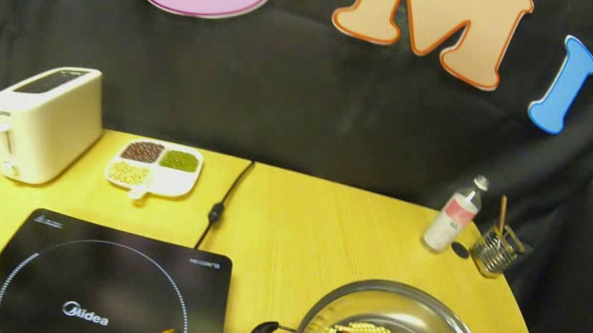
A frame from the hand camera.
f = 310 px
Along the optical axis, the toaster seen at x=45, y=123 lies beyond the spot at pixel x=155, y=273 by 66mm.
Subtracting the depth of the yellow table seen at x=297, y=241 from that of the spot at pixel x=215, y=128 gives 114mm.
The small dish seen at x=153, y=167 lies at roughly 472mm from the camera.
